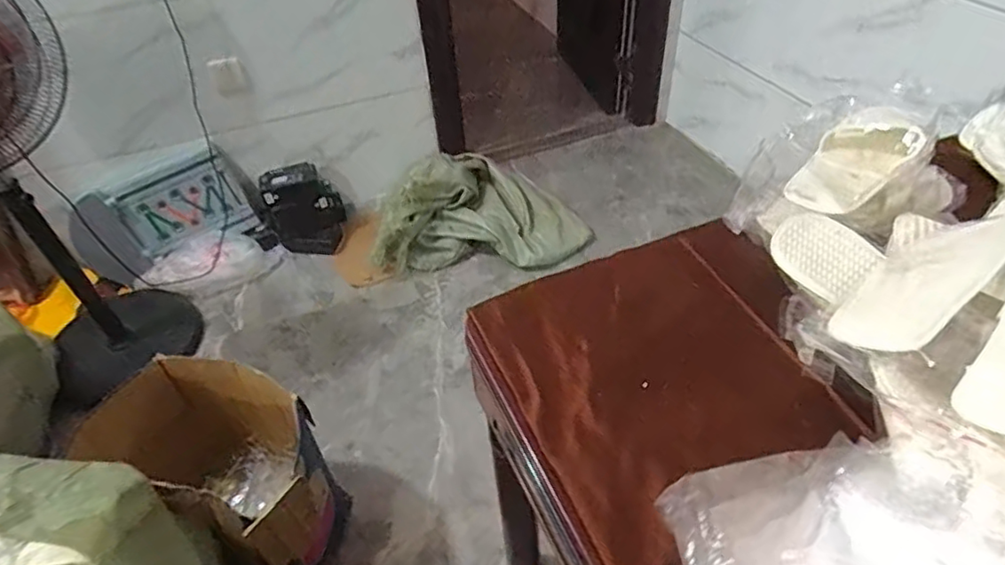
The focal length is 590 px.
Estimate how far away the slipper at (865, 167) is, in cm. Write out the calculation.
Opposite edges: (792, 203), (909, 118)
Actual span across the line of sight ~ 18.1 cm
Span in pixels = sqrt((909 - 792)**2 + (203 - 118)**2) = 145 px
Distance from the camera = focal length * actual span / span in pixels = 590 * 18.1 / 145 = 73.6 cm
